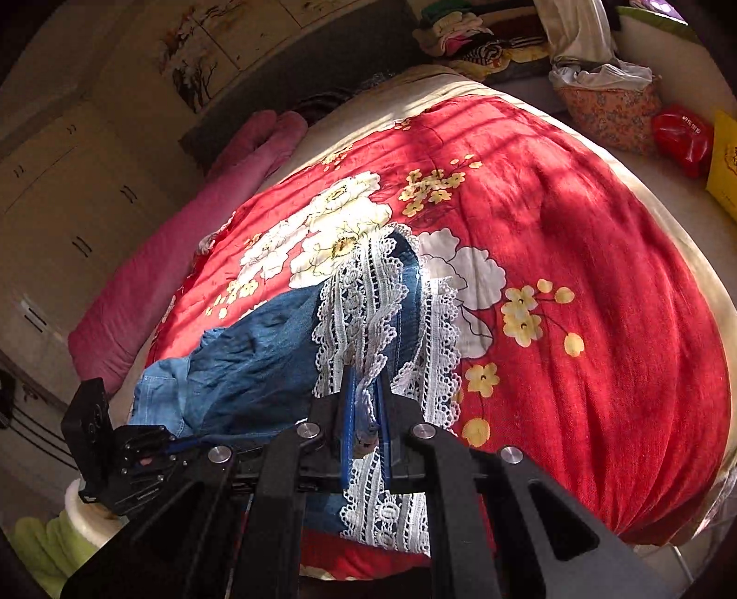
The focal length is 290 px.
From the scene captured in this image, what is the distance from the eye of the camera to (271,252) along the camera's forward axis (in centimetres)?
44.5

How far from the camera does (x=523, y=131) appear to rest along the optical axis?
300 mm

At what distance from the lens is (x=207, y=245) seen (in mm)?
701

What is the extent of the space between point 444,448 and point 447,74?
4.132 feet

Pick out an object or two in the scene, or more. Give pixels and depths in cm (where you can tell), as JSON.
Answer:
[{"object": "pink rolled blanket", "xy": [182, 259], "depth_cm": 73.4}, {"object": "bed", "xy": [702, 296]}, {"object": "red floral quilt", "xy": [577, 221], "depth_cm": 18.9}]

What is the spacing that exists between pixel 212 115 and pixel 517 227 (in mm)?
2518

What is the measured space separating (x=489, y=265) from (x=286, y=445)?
20.3cm

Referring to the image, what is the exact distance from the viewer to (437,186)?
31.6 cm

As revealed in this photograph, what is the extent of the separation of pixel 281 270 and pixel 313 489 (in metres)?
0.363

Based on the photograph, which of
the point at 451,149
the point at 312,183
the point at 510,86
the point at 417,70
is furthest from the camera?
the point at 417,70

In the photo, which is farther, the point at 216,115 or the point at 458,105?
the point at 216,115

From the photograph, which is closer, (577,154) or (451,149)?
(577,154)

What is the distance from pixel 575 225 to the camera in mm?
188

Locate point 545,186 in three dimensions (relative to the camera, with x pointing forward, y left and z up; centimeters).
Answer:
(22.5, -17.4, 11.2)

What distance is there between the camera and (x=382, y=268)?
17.6 centimetres

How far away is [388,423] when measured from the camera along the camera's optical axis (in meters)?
0.083

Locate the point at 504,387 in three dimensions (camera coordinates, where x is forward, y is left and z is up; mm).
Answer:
(158, -86, -55)

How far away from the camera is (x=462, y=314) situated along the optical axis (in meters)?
0.208
